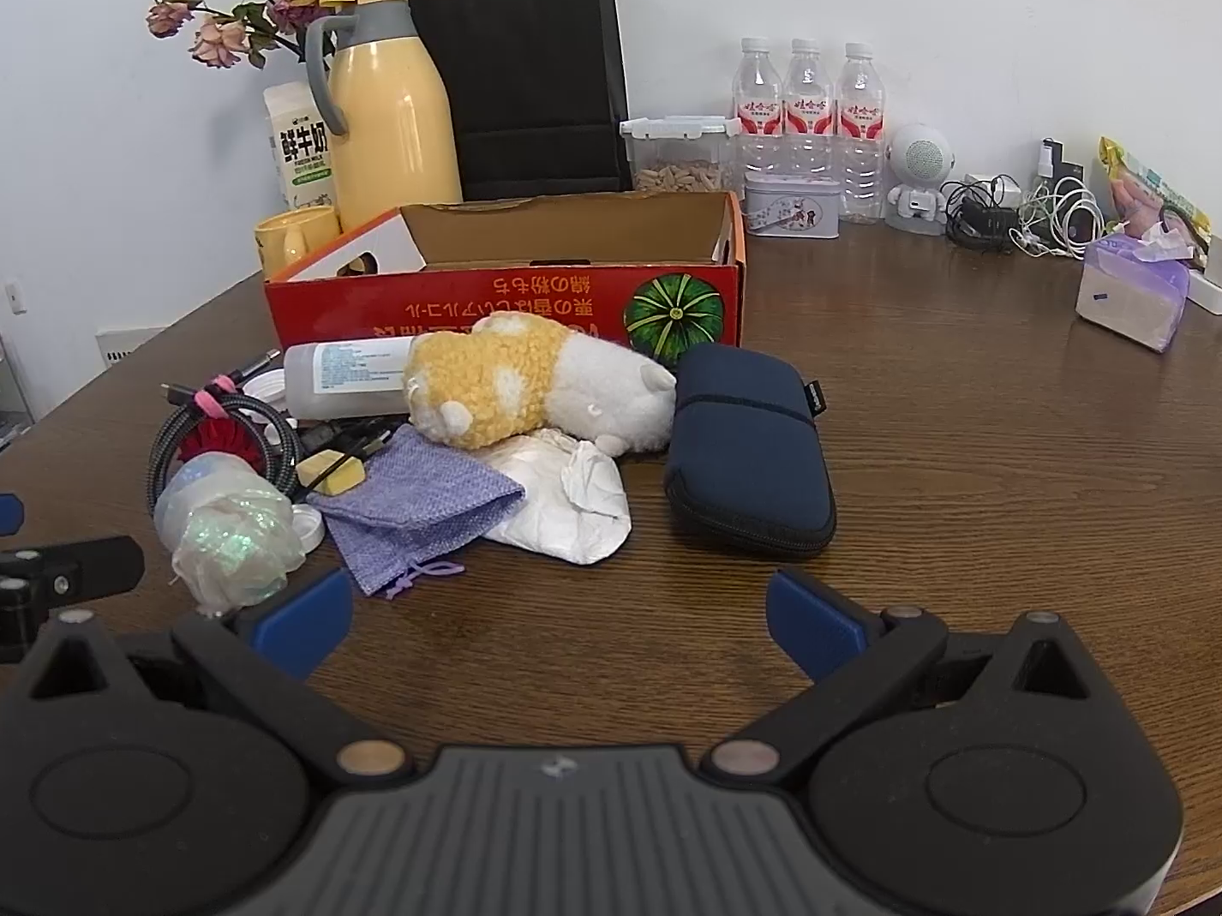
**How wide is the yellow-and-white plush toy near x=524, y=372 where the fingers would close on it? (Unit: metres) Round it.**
Roughly 0.06 m.

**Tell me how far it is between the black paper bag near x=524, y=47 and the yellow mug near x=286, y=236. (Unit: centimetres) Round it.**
About 34 cm apart.

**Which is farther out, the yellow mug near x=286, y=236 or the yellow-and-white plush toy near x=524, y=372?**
The yellow mug is deeper.

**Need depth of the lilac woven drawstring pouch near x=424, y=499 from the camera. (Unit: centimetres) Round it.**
I'd estimate 25 cm.

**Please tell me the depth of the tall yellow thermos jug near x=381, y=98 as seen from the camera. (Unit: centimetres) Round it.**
It's roughly 56 cm from the lens.

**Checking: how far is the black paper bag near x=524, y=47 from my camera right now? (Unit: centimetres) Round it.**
Somewhere near 63 cm.

